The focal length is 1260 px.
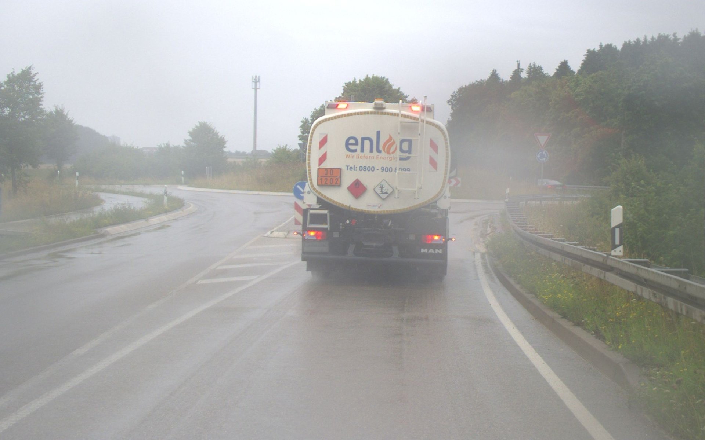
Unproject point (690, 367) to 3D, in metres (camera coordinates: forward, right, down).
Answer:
(9.78, 2.64, 1.18)

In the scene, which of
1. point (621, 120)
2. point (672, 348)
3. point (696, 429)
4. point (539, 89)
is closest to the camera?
point (696, 429)

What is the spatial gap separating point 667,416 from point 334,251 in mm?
12515

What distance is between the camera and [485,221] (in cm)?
2052

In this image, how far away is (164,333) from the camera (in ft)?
43.9

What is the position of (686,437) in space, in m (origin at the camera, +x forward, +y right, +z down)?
(7.89, 2.11, 1.39)

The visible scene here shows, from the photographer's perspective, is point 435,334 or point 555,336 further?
point 435,334

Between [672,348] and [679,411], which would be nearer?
[679,411]

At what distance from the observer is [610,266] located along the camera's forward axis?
13.9 m

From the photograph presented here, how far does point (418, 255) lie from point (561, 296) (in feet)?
16.7

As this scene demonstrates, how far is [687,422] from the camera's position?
798 cm

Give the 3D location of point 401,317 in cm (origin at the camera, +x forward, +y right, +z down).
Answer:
(2042, 84, 165)

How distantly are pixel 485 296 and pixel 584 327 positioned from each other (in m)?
6.56

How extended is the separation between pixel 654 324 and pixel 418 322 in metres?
8.50

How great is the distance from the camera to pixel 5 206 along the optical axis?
43.2 m

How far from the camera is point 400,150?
2052 cm

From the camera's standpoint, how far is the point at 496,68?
20.4 meters

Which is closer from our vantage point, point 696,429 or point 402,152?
point 696,429

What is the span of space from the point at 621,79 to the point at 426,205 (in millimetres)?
6989

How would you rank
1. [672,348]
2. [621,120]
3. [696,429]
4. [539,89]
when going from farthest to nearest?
[539,89], [621,120], [672,348], [696,429]

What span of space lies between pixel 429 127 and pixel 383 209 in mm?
1514

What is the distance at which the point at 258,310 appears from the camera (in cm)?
2042

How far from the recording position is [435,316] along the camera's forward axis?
2048 cm
